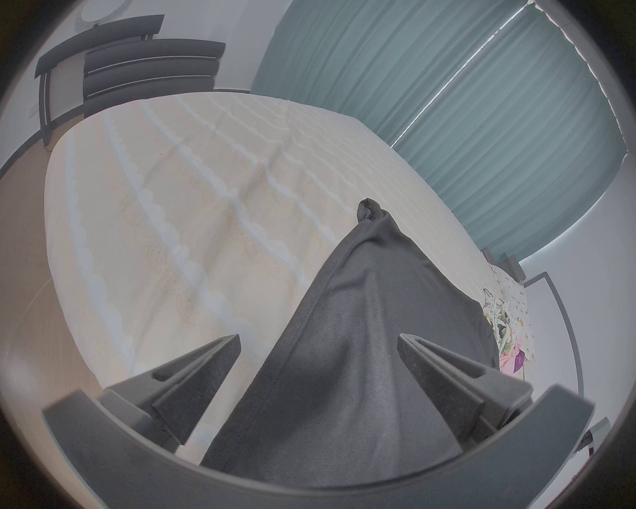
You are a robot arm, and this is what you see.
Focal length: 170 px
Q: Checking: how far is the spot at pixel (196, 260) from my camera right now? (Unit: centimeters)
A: 12.5 cm or so.
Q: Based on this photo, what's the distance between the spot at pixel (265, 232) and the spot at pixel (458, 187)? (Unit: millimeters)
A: Around 1670 mm, point to point.
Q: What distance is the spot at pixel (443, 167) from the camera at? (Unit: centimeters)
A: Looks like 112.2 cm.
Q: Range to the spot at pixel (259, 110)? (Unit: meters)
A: 0.342 m, roughly.
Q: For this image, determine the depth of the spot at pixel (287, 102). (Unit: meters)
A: It's about 0.487 m away.
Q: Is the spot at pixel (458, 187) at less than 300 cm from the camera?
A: yep
